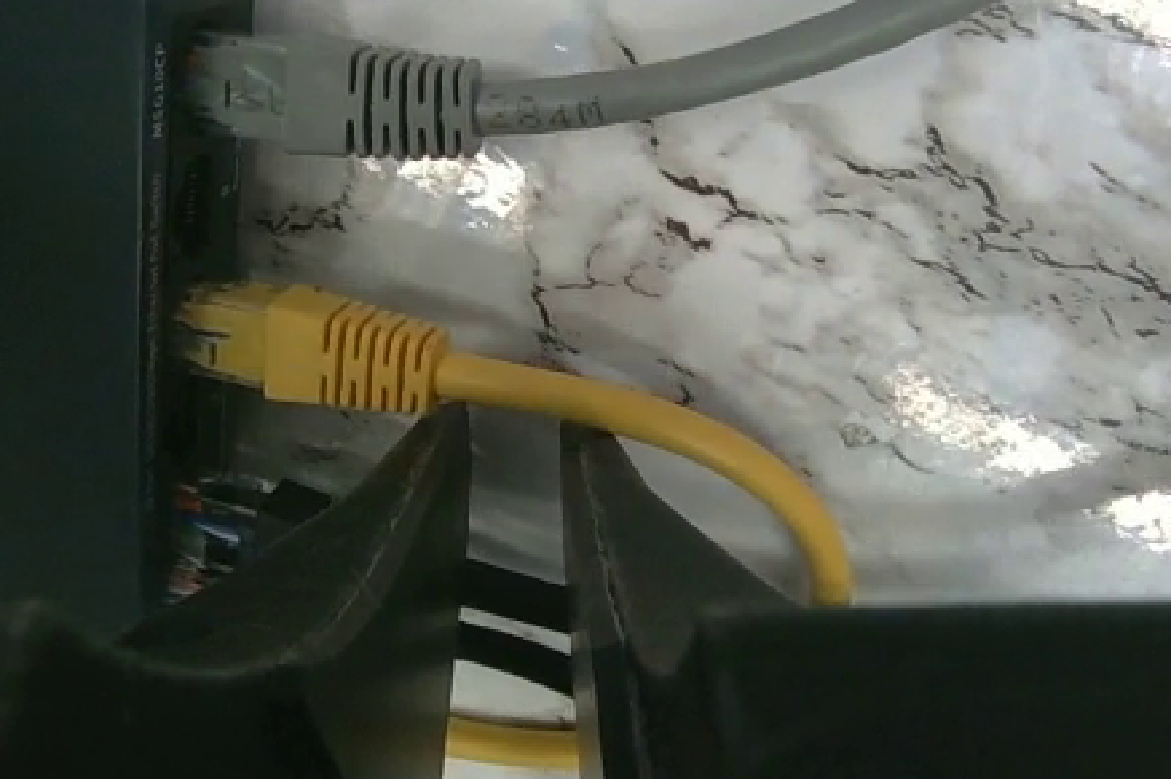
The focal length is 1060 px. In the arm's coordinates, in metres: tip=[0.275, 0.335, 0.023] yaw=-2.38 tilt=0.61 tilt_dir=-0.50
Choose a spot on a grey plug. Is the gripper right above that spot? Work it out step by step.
Grey plug: pixel (344, 97)
Where the gripper would land: (516, 413)
Gap right in the image ≈ -0.015 m
Gap up in the image ≈ 0.048 m
Image right, in the arm's axes = (cos(yaw), sin(yaw)) = (cos(-2.38), sin(-2.38)) = (-0.724, -0.690)
Image up, in the arm's axes = (-sin(yaw), cos(yaw)) = (0.690, -0.724)
Move = gap right · image right + gap up · image up = -0.015 · (-0.724, -0.690) + 0.048 · (0.690, -0.724) = (0.044, -0.024) m
Target = tip + move = (0.275, 0.335) + (0.044, -0.024) = (0.319, 0.311) m
Length of the move = √(0.044² + (-0.024)²) = 0.050 m
Lined up (within 0.02 m)? 0.050 ≥ 0.02, so no
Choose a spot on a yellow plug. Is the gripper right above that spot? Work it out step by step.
Yellow plug: pixel (322, 346)
Where the gripper would land: (516, 413)
Gap right in the image ≈ -0.020 m
Gap up in the image ≈ 0.017 m
Image right, in the arm's axes = (cos(yaw), sin(yaw)) = (cos(-2.38), sin(-2.38)) = (-0.724, -0.690)
Image up, in the arm's axes = (-sin(yaw), cos(yaw)) = (0.690, -0.724)
Move = gap right · image right + gap up · image up = -0.020 · (-0.724, -0.690) + 0.017 · (0.690, -0.724) = (0.026, 0.001) m
Target = tip + move = (0.275, 0.335) + (0.026, 0.001) = (0.301, 0.336) m
Length of the move = √(0.026² + 0.001²) = 0.026 m
Lined up (within 0.02 m)? 0.026 ≥ 0.02, so no
